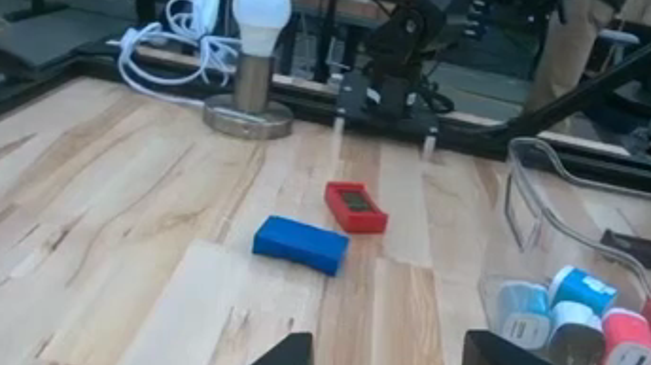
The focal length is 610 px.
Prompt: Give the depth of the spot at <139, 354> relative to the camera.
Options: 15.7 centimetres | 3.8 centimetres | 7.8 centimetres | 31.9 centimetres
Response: 31.9 centimetres

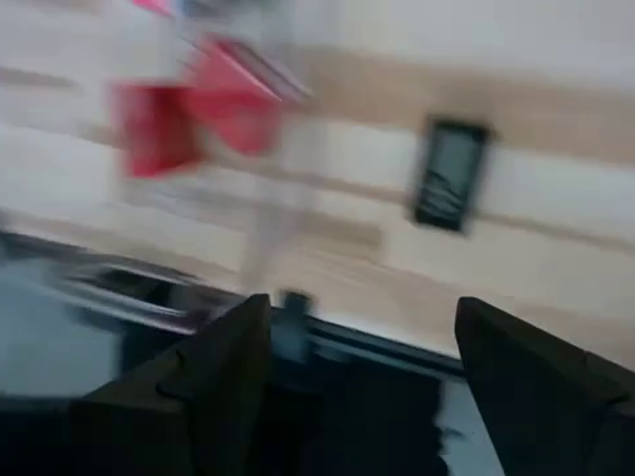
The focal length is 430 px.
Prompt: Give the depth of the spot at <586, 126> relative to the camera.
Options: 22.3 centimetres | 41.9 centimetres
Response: 22.3 centimetres

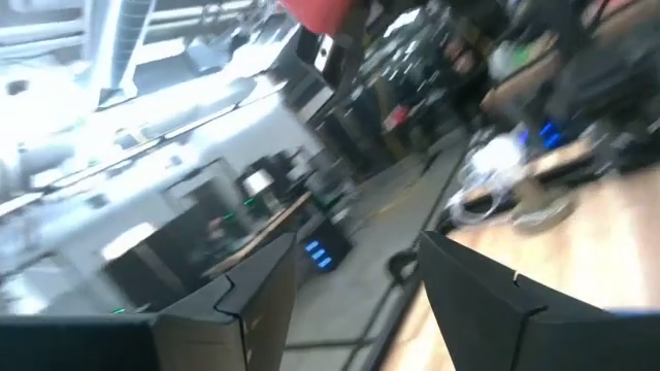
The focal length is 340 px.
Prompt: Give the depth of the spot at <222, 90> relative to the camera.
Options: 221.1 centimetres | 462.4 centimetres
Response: 462.4 centimetres

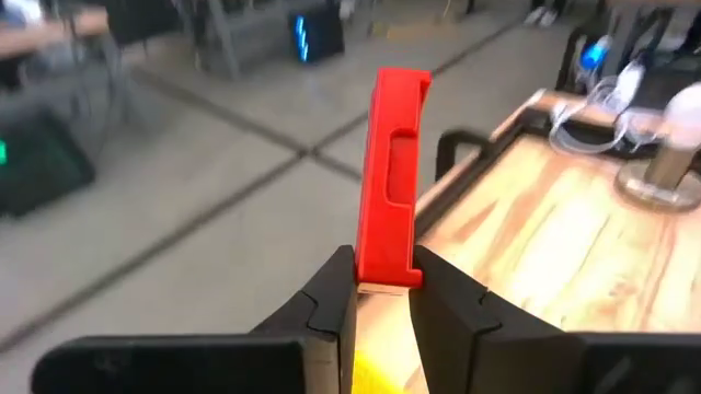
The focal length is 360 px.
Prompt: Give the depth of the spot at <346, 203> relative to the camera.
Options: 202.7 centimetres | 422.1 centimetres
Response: 202.7 centimetres

